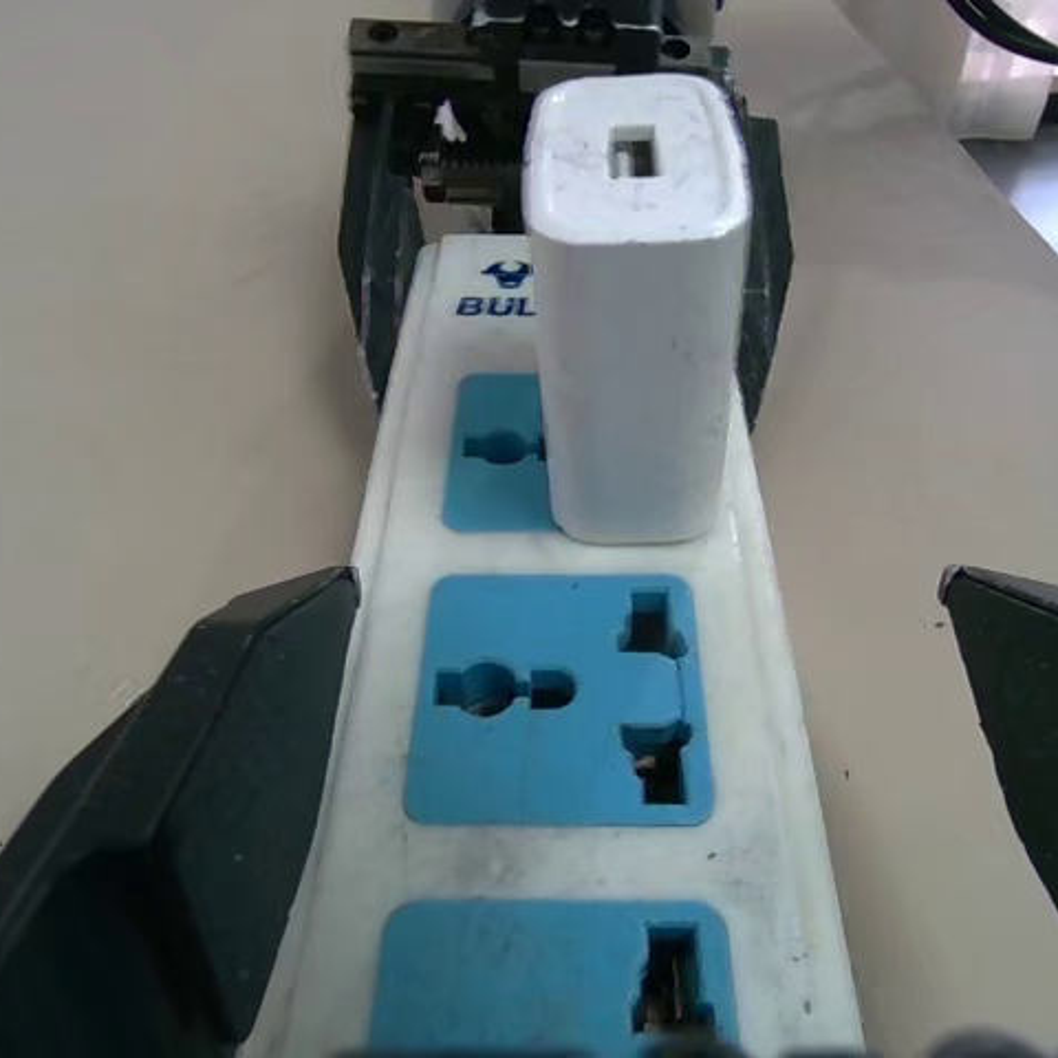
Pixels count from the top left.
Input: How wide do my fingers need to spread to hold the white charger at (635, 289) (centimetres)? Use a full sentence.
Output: The span of the white charger at (635, 289) from edge to edge is 2.2 centimetres.
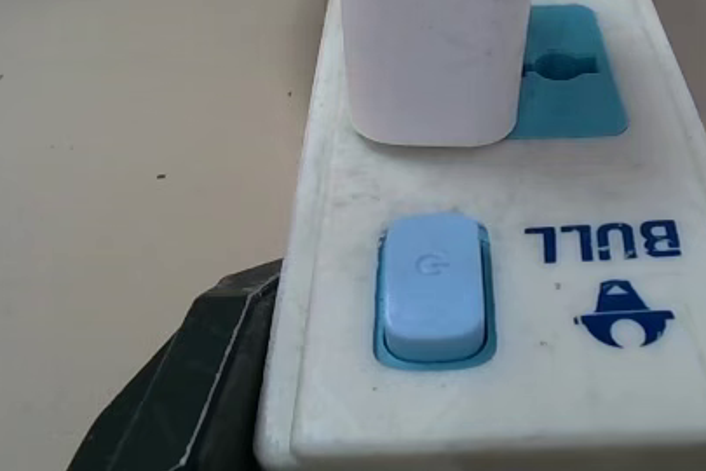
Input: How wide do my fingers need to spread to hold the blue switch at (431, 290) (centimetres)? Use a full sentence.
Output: The span of the blue switch at (431, 290) from edge to edge is 1.2 centimetres.
